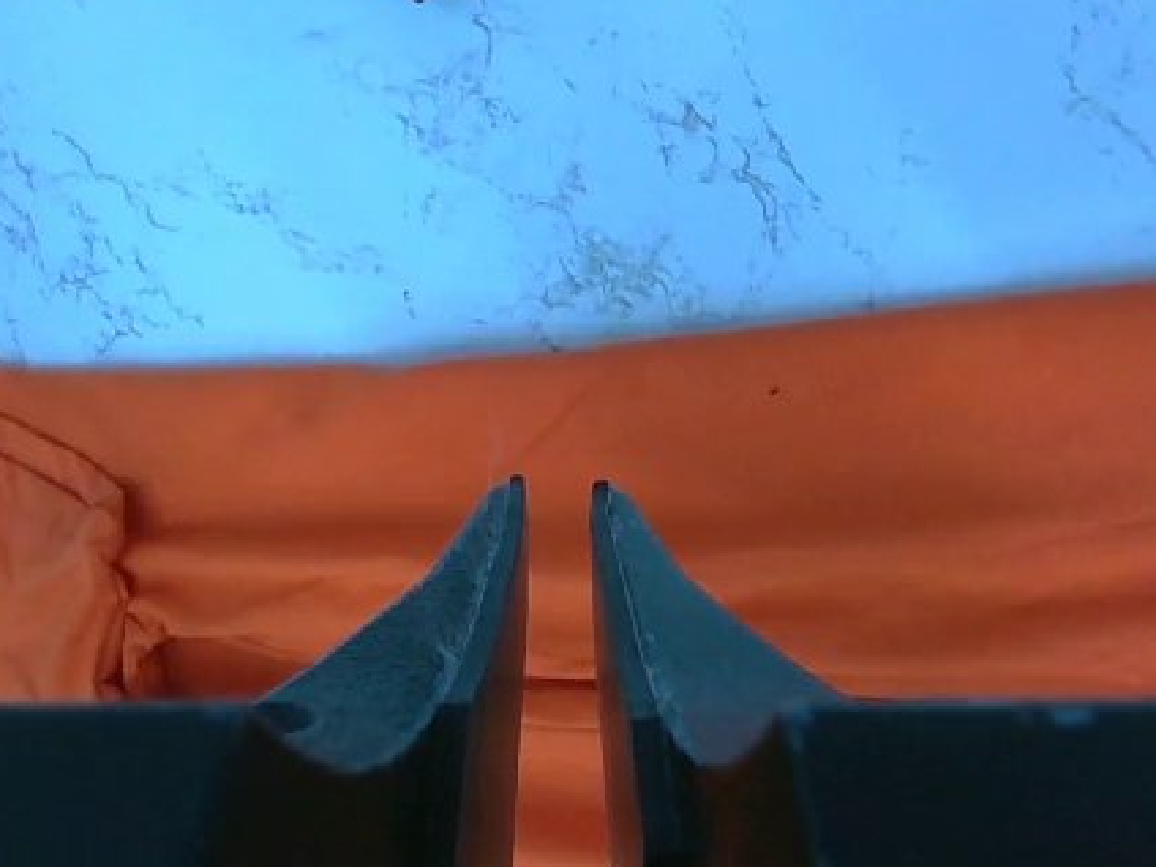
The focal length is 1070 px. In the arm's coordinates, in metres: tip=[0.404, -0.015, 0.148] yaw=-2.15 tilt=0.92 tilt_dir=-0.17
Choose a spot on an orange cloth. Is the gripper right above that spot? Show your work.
Orange cloth: at (1141, 486)
Going straight down, the gripper lands at: (805, 425)
Error right in the image ≈ 0.074 m
Error up in the image ≈ -0.011 m
Image right, in the arm's axes = (cos(yaw), sin(yaw)) = (cos(-2.15), sin(-2.15)) = (-0.547, -0.837)
Image up, in the arm's axes = (-sin(yaw), cos(yaw)) = (0.837, -0.547)
Move = error right * image right + error up * image up = 0.074 * (-0.547, -0.837) + (-0.011) * (0.837, -0.547) = (-0.050, -0.056) m
New position = tip + move = (0.404, -0.015) + (-0.050, -0.056) = (0.354, -0.071) m
Distance to move = sqrt((-0.050)^2 + (-0.056)^2) = 0.075 m
Lined up (within 0.02 m)? 0.075 >= 0.02, so no
